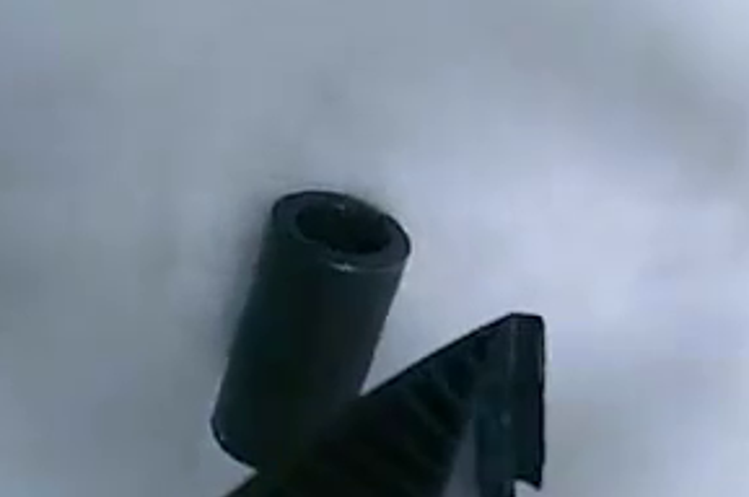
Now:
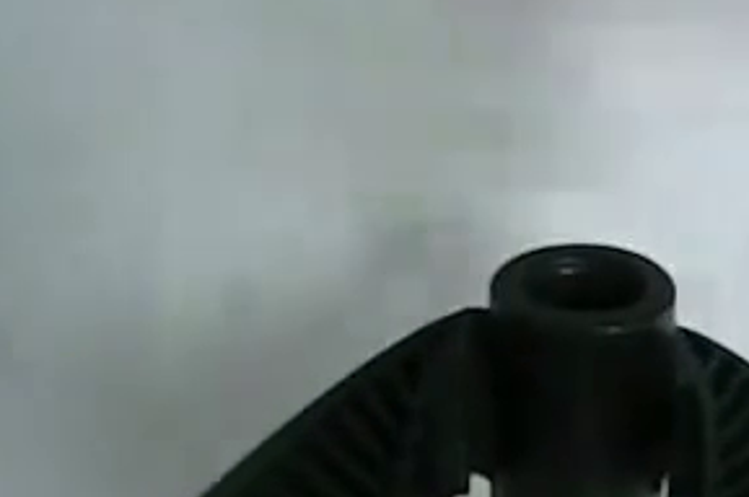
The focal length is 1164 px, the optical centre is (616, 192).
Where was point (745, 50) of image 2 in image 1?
out of view
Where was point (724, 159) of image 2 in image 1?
out of view
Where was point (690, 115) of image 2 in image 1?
out of view
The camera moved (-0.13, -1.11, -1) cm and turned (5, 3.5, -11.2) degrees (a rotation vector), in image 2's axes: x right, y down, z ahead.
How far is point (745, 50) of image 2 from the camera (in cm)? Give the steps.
In image 1: out of view, so can't triangulate
Depth ~ 14.2 cm
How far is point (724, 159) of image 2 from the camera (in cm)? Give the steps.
In image 1: out of view, so can't triangulate
Depth ~ 14.7 cm
